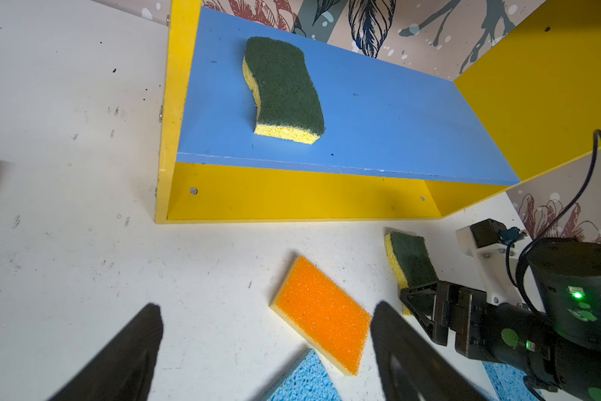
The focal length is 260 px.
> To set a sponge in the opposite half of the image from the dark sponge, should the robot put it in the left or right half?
left
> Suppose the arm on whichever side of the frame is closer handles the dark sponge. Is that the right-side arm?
yes
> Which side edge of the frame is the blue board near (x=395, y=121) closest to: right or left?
right
